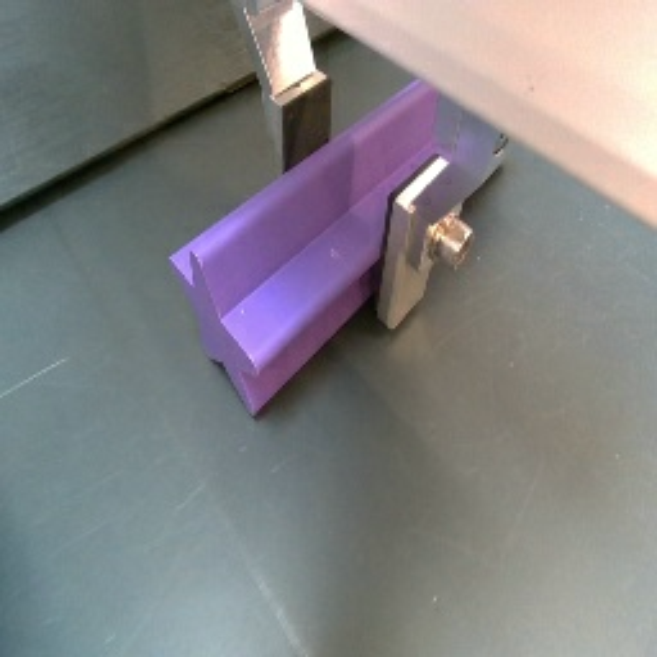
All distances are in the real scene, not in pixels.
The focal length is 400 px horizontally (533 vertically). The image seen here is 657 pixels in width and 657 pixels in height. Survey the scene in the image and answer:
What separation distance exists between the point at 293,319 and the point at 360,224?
0.039 meters

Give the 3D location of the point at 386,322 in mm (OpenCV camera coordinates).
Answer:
(22, -2, 137)

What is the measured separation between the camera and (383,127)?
0.147 meters

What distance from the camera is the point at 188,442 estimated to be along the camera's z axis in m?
0.122

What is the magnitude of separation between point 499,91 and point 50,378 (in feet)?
0.474

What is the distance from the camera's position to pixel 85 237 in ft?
0.551

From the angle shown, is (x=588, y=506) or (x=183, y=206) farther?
(x=183, y=206)

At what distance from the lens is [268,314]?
0.116 metres

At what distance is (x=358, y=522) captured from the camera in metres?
0.110

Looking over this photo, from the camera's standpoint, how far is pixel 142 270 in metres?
0.158

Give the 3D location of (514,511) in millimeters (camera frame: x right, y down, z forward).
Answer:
(54, 37, 110)

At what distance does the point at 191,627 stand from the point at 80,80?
0.178m

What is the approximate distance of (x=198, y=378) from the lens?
0.436 ft

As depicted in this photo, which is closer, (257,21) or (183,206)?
(257,21)

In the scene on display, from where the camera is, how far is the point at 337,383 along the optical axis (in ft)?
0.431

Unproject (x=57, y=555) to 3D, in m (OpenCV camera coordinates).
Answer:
(-0.070, 0.045, 0.106)

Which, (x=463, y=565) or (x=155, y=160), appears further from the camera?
(x=155, y=160)

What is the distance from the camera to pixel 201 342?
5.46 inches

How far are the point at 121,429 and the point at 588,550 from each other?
136 mm

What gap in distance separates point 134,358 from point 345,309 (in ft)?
0.241

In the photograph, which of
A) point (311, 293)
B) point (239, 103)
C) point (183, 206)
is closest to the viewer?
point (311, 293)

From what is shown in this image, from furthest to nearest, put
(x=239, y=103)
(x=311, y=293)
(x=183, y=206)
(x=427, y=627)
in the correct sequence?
1. (x=239, y=103)
2. (x=183, y=206)
3. (x=311, y=293)
4. (x=427, y=627)
